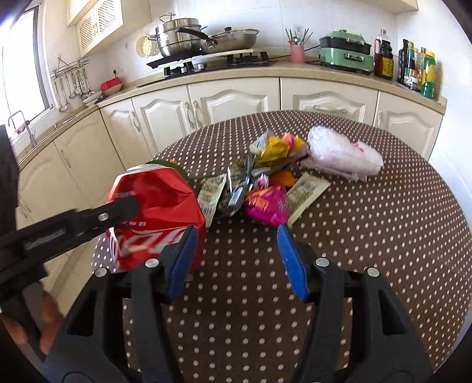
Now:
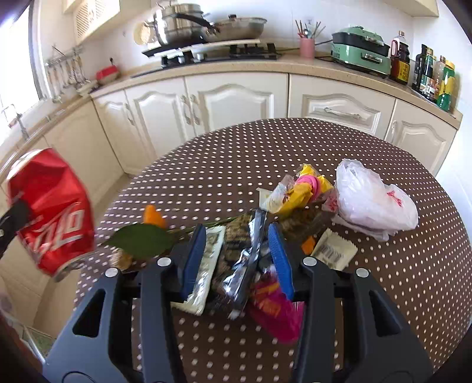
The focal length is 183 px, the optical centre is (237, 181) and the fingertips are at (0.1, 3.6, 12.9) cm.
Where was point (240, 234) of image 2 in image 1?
[238, 169]
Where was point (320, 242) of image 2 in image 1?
[299, 181]
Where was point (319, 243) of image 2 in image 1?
[299, 181]
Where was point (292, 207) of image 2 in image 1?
[275, 154]
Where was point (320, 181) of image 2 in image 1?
[295, 139]
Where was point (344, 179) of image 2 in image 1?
[314, 136]
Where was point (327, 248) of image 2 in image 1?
[305, 182]
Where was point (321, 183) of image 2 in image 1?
[296, 140]
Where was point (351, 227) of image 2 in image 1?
[324, 169]
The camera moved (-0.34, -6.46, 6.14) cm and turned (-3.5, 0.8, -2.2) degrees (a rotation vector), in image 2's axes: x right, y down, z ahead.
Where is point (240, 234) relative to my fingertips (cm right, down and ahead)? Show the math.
In image 1: (238, 169)
Lens distortion: small
With the camera's turn undone = (238, 169) rotated by (3.5, -0.8, 2.2) degrees = (236, 158)
Parallax in y = 158 - 234 = -76 px
Pixels from centre = 158 - 181 = -23 px
Depth = (focal length * move down - pixels from centre * move ahead) / parallax = (183 * (-6.46) - (-23) * 6.14) / (-76) = (-1182.18 - (-141.22)) / (-76) = -1040.96 / (-76) = 13.7 cm
Right of the camera: about 0.3 cm
Down from the camera: about 4.1 cm
Offset = (right, down, depth) - fingertips = (0.3, 4.1, 13.7) - (0.1, 3.6, 12.9) = (0.2, 0.5, 0.8) cm
Between the fingers? maybe
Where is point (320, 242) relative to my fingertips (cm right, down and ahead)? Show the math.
In image 1: (299, 181)
Lens distortion: too large to triangulate
Depth: about 14.4 cm
Right of the camera: about 7.4 cm
Down from the camera: about 5.4 cm
Offset = (right, down, depth) - fingertips = (7.4, 5.4, 14.4) - (0.1, 3.6, 12.9) = (7.3, 1.8, 1.5) cm
Between the fingers? no
